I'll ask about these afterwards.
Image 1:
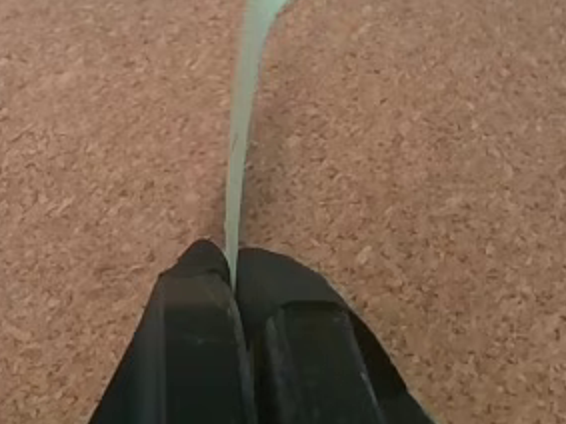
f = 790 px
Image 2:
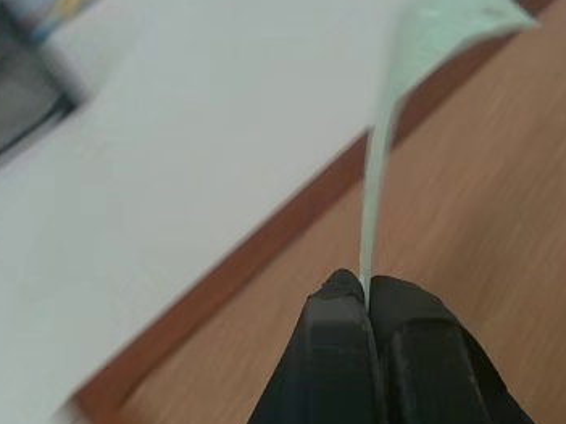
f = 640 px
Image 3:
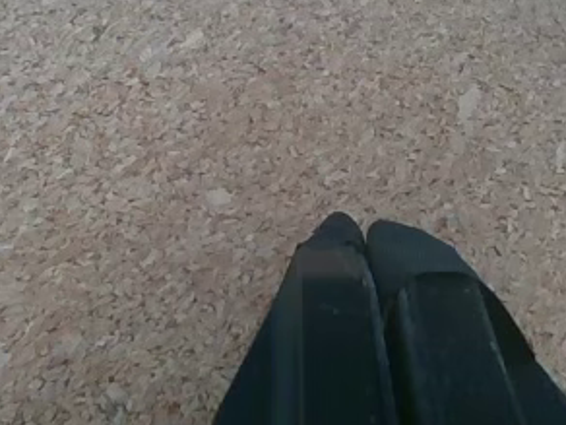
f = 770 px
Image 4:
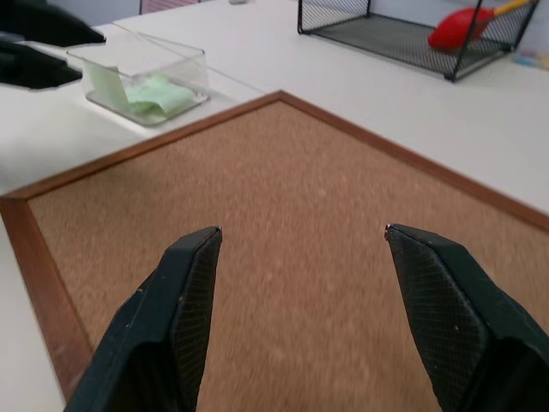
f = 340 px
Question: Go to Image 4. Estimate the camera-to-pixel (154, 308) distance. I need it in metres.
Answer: 0.063

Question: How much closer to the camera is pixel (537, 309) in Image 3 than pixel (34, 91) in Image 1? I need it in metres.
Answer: 0.087

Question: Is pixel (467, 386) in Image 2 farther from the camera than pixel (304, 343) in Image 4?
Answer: No.

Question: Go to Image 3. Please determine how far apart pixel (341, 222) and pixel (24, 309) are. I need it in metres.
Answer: 0.044

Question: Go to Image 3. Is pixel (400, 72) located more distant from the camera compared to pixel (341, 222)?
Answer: Yes.

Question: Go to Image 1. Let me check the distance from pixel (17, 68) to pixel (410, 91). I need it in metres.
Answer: 0.100

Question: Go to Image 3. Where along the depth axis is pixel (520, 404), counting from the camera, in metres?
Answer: 0.068

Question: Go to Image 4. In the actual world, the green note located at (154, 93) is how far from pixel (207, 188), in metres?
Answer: 0.161

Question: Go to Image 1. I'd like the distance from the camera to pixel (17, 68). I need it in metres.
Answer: 0.199

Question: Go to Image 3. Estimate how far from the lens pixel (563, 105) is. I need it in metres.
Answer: 0.128

